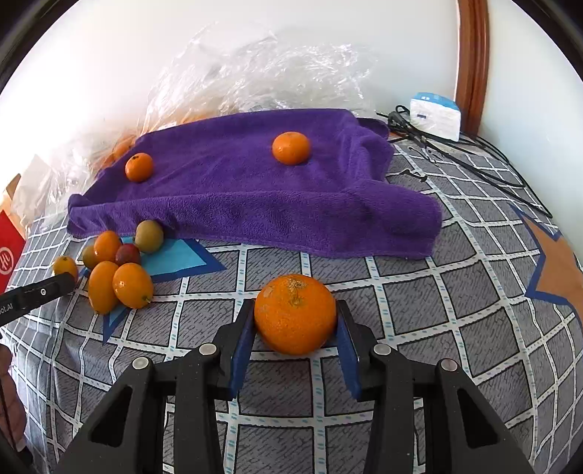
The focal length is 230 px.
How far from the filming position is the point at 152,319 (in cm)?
12.6

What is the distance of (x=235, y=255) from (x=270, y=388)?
0.306 ft

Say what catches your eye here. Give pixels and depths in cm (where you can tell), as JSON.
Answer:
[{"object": "red box", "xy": [5, 250]}, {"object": "rough-skinned orange", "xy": [295, 314], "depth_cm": 9.6}, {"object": "purple towel", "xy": [246, 188]}]

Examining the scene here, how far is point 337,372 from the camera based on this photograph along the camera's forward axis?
0.325 feet

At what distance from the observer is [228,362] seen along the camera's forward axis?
70 millimetres

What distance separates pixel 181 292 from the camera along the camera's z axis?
0.141m

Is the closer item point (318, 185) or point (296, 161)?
point (318, 185)

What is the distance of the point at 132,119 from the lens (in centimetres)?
39.1

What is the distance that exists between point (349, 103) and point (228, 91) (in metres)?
0.216

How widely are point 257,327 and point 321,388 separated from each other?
45 millimetres

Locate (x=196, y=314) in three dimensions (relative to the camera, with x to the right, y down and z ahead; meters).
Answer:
(-0.060, 0.047, 0.128)

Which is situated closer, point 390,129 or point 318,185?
point 318,185

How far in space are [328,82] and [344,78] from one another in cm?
2.9

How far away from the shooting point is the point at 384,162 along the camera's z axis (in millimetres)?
190

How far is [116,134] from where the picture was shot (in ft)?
1.097

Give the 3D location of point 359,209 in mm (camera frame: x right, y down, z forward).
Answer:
(41, -17, 133)

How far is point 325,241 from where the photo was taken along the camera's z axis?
146 millimetres

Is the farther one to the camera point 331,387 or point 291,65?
point 291,65
